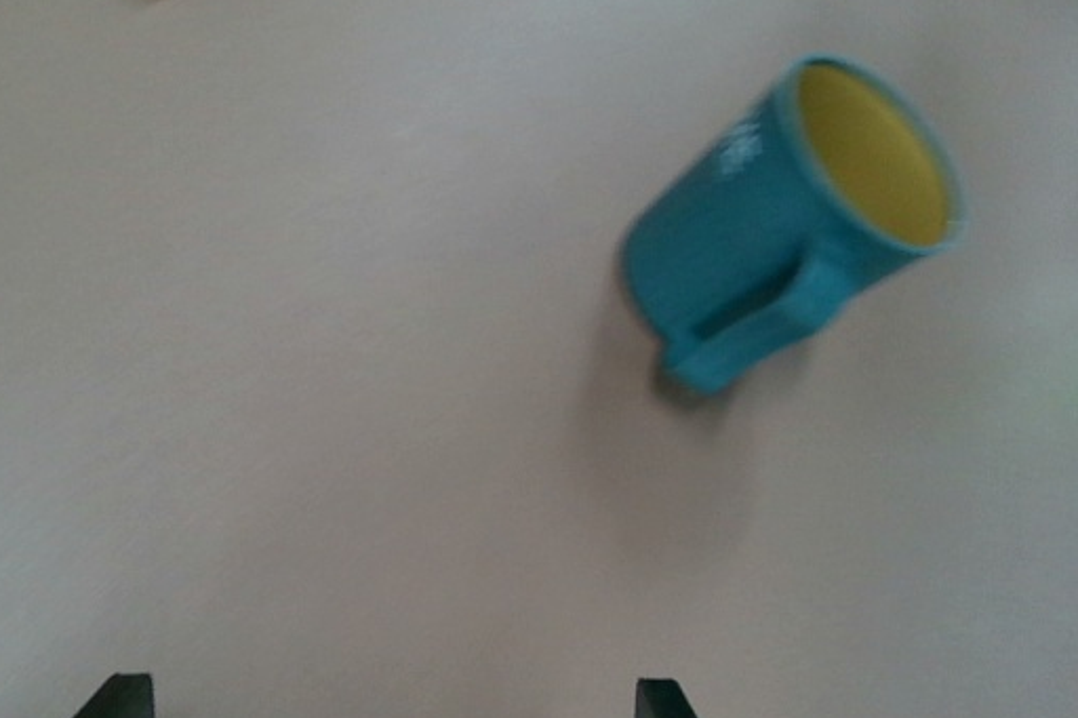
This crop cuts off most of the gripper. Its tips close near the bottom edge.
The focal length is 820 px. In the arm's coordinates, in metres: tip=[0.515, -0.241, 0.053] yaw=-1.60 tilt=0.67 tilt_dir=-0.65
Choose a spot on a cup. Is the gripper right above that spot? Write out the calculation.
Cup: pixel (792, 220)
Going straight down, the gripper lands at: (312, 713)
Error right in the picture ≈ 0.129 m
Error up in the picture ≈ 0.145 m
Picture right, in the arm's axes = (cos(yaw), sin(yaw)) = (cos(-1.60), sin(-1.60)) = (-0.029, -1.000)
Picture up, in the arm's axes = (-sin(yaw), cos(yaw)) = (1.000, -0.029)
Move = error right × picture right + error up × picture up = 0.129 × (-0.029, -1.000) + 0.145 × (1.000, -0.029) = (0.141, -0.133) m
New position = tip + move = (0.515, -0.241) + (0.141, -0.133) = (0.656, -0.374) m
Length of the move = √(0.141² + (-0.133)²) = 0.194 m
Lined up (within 0.02 m)? 0.194 ≥ 0.02, so no
